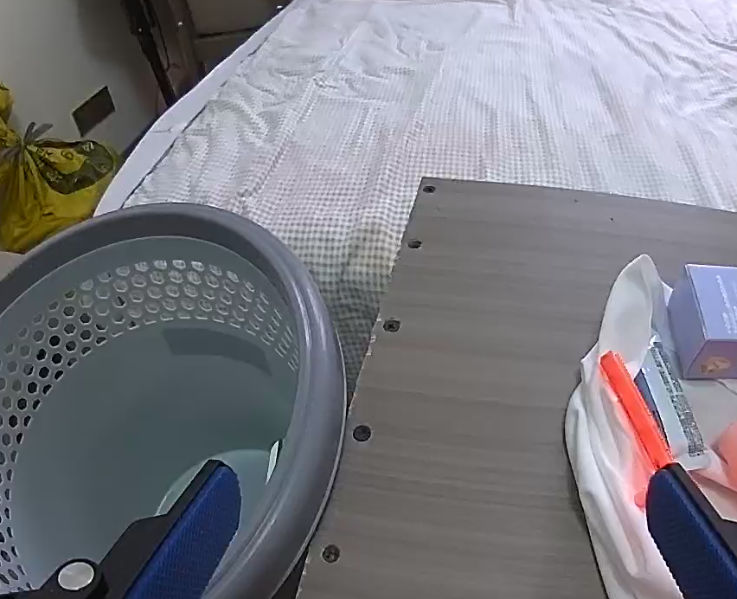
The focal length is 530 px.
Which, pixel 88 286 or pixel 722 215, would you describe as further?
pixel 88 286

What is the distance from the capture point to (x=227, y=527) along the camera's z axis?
0.345 ft

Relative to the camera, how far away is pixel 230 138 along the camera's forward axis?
57.4 cm

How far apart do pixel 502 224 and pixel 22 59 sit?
4.671 ft

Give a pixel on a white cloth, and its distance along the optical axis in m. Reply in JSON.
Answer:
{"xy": [618, 521], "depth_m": 0.159}

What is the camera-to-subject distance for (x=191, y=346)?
37.8 cm

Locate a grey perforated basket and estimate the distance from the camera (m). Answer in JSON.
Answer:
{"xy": [99, 400], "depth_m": 0.365}

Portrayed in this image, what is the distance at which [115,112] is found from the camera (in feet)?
4.910

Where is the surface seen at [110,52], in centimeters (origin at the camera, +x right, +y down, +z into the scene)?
(-83.0, -76.4, 139.2)

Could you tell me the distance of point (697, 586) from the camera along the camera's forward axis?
7.3cm

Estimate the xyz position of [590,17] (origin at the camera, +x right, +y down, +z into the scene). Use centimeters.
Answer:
(35.3, -48.0, 74.3)

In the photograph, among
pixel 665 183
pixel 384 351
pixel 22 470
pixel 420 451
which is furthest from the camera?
pixel 665 183

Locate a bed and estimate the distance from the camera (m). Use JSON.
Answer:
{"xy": [574, 71], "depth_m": 0.603}

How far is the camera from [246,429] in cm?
43.9

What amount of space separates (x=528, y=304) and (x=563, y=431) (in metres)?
0.071

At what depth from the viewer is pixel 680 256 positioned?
10.11 inches

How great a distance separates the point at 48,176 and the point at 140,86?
2.090ft

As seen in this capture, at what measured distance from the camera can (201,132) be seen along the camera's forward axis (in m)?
0.600

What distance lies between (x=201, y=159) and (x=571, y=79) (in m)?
0.452

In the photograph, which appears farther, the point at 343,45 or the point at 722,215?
the point at 343,45
